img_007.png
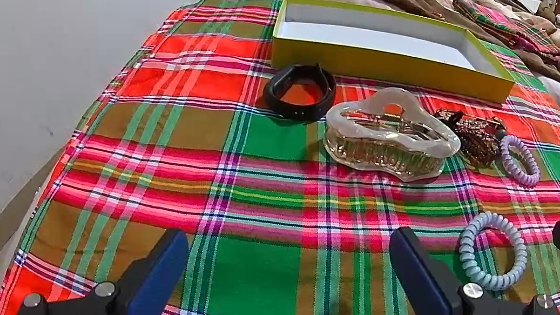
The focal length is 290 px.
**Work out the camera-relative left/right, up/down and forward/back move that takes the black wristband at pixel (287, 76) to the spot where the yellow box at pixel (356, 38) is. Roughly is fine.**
89 mm to the right, 79 mm up, 96 mm forward.

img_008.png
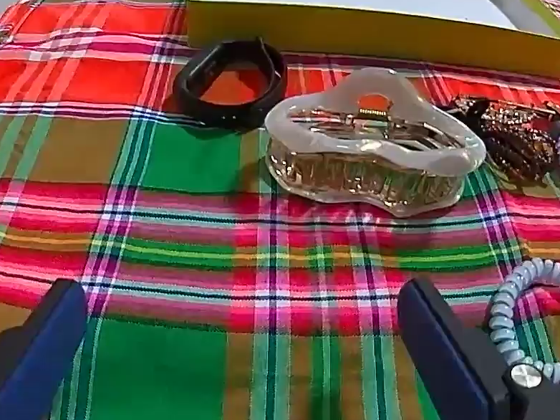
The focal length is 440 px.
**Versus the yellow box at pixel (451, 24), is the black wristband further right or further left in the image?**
Left.

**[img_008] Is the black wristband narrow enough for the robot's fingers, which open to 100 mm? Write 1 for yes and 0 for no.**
1

